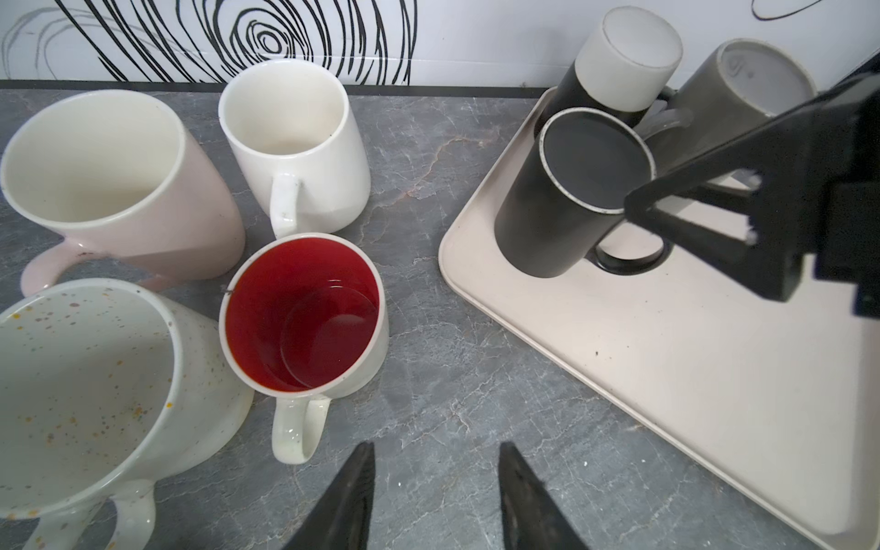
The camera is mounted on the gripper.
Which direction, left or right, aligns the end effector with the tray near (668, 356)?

Right.

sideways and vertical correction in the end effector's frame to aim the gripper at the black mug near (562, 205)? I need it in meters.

0.082 m right and 0.040 m up.

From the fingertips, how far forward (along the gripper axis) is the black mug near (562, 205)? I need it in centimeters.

13.2 cm.

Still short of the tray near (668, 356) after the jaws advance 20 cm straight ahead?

No.

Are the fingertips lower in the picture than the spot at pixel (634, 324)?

Yes.

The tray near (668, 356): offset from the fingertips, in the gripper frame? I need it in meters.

0.199 m right, 0.084 m down and 0.143 m forward.

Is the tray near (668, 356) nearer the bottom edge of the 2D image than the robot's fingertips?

No.

